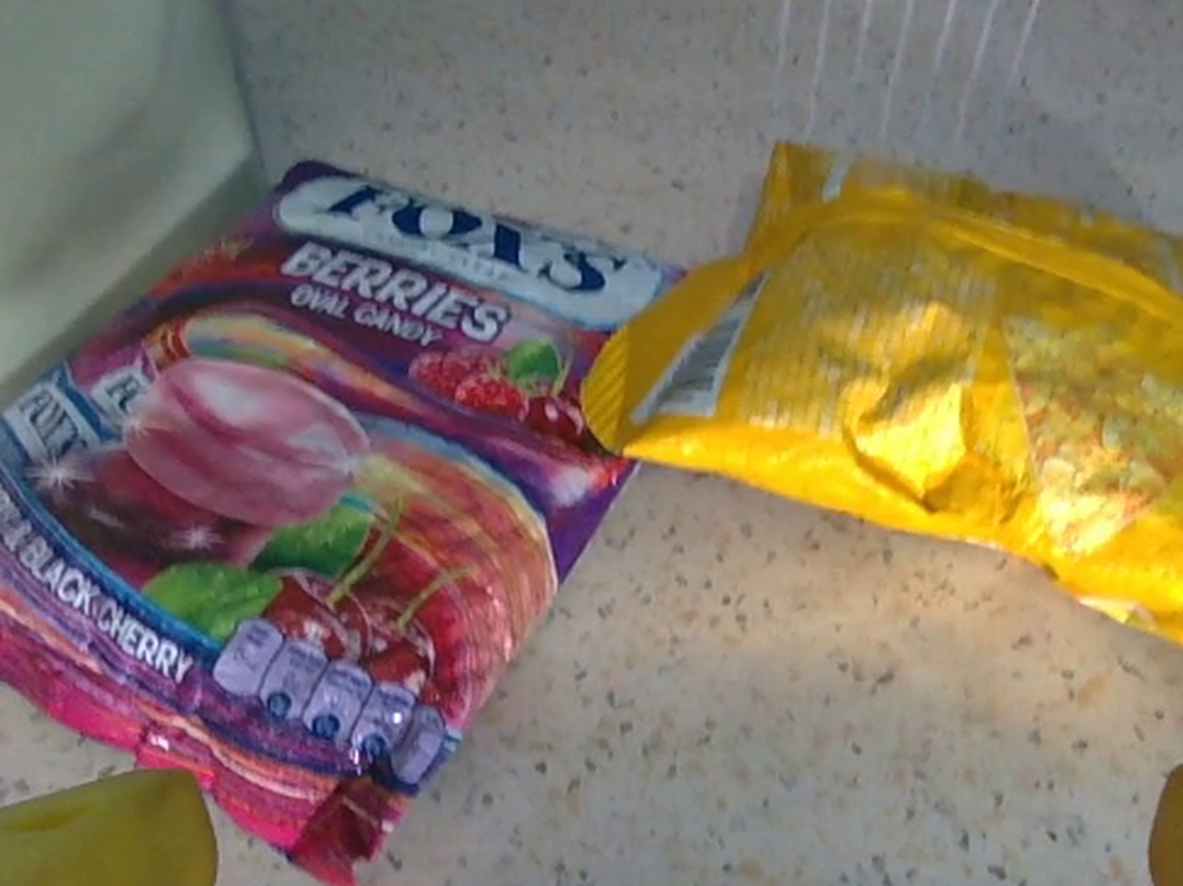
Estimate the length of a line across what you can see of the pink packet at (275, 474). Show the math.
Real size ≈ 13.4 cm
Endpoints: (105, 741), (448, 205)
Apparent size = √((448 - 105)² + (741 - 205)²) = 636 px
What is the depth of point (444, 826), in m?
0.161
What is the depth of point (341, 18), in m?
0.349
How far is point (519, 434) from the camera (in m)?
0.182
